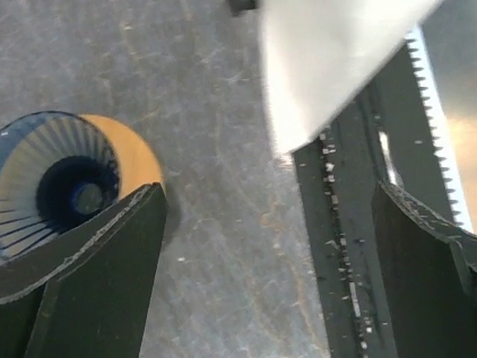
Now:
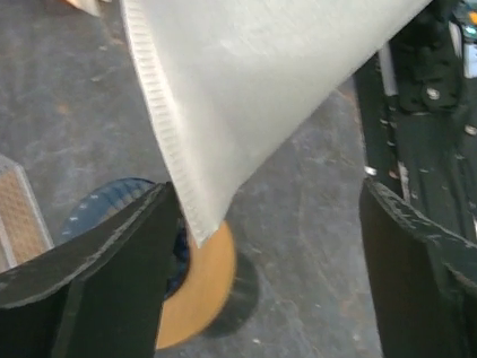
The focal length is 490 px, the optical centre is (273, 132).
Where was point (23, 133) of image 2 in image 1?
out of view
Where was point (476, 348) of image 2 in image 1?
on the gripper
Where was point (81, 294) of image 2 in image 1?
on the gripper
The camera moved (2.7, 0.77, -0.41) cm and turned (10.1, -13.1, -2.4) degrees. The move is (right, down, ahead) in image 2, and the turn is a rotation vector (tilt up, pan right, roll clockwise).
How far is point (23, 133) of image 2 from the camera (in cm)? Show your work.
Match in image 1: out of view, so can't triangulate
Depth by eye ≈ 62.1 cm
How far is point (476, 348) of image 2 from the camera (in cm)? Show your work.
Match in image 1: it moves with the camera, so can't triangulate
Depth by eye ≈ 6.5 cm
